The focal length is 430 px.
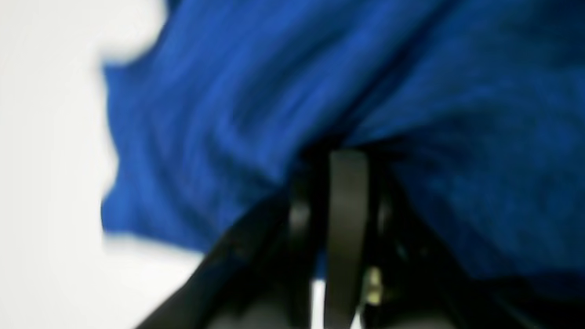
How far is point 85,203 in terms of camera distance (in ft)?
0.589

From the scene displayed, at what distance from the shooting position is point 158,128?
149 millimetres

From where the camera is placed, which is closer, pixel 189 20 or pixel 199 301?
pixel 199 301

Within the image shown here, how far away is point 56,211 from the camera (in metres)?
0.190

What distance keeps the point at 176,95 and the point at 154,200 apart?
0.119 feet

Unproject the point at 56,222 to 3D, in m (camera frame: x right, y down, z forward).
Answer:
(-0.099, 0.025, 0.191)

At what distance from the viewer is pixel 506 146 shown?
0.103 meters

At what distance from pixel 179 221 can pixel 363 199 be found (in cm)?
7.5

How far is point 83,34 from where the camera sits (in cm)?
17.7

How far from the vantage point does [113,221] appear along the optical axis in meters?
0.169

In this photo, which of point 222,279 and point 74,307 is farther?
point 74,307

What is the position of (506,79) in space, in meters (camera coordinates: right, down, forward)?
(0.052, -0.021, 0.101)

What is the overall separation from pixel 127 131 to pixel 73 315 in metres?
0.089

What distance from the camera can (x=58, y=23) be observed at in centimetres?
18.5

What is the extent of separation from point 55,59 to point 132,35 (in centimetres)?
4.5

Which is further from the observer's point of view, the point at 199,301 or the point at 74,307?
the point at 74,307

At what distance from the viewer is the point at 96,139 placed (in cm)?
17.5
